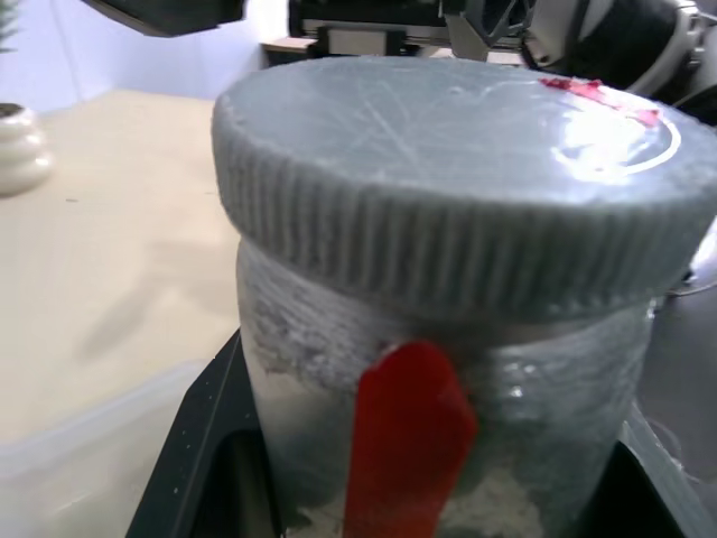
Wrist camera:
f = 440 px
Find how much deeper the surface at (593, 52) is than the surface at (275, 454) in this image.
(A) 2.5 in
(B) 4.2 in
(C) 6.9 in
C
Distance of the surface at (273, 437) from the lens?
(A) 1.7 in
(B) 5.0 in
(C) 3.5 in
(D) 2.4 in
D
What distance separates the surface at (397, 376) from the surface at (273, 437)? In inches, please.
0.8 in.
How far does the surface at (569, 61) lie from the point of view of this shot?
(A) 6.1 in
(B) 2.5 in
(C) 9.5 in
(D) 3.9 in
C
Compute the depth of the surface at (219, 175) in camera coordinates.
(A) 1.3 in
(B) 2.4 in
B
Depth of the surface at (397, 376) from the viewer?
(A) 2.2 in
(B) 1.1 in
A
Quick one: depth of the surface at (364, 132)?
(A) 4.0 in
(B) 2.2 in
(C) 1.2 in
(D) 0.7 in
B
